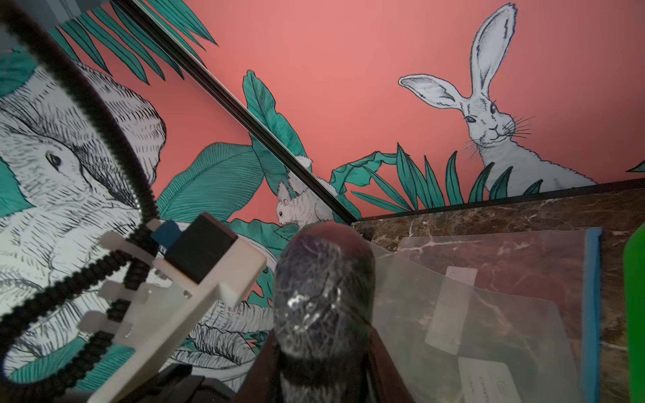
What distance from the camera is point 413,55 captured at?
36.4 cm

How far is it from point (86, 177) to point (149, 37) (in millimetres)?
403

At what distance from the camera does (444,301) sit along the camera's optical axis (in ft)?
1.300

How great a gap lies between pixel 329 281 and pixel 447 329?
39.6 cm

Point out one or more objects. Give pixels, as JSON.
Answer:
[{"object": "eggplant", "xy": [322, 279]}]

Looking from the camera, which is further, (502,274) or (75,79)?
(502,274)

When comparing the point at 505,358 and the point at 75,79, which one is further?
the point at 505,358

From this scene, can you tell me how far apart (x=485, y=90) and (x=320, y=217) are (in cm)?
58.2

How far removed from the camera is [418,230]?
1.806 feet

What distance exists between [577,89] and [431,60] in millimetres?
184

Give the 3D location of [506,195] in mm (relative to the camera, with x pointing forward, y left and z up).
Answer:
(452, -375, 21)

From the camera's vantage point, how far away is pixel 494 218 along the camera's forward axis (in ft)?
1.380

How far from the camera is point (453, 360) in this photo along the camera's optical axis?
33.2 cm

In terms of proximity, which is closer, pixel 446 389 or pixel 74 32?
pixel 446 389

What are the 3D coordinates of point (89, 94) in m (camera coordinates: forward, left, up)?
(0.096, 0.099, 0.045)

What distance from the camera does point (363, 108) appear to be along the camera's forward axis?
0.490 meters

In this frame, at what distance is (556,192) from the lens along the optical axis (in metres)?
0.382

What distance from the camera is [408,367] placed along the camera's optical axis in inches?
14.71
